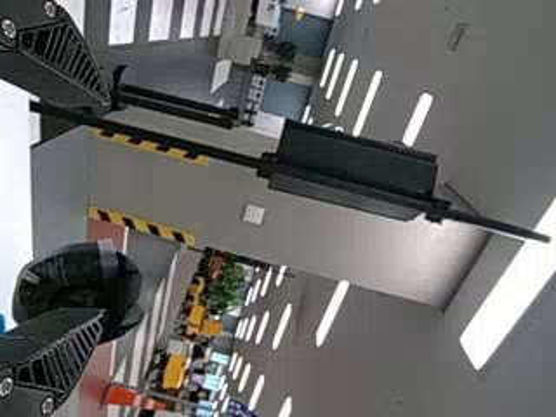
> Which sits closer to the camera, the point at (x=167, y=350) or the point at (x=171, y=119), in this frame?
the point at (x=171, y=119)
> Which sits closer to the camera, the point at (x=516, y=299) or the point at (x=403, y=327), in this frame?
the point at (x=516, y=299)
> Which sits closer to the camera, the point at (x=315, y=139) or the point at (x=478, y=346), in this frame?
the point at (x=315, y=139)
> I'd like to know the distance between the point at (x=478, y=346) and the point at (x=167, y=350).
approx. 7.53 m
